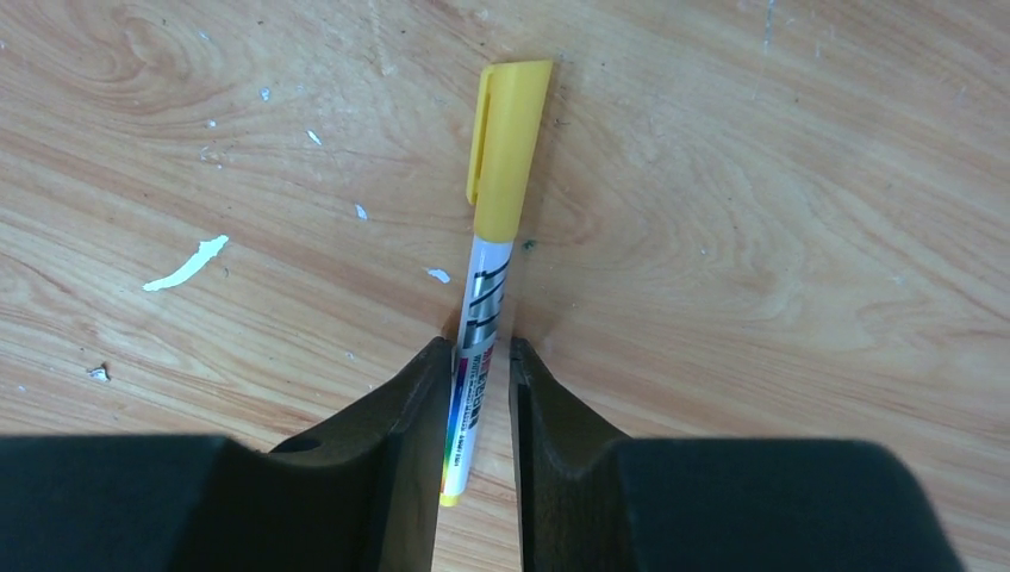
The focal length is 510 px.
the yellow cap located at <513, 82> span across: 0.6 inches
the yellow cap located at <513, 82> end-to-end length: 1.6 inches
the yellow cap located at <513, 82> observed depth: 4.3 inches
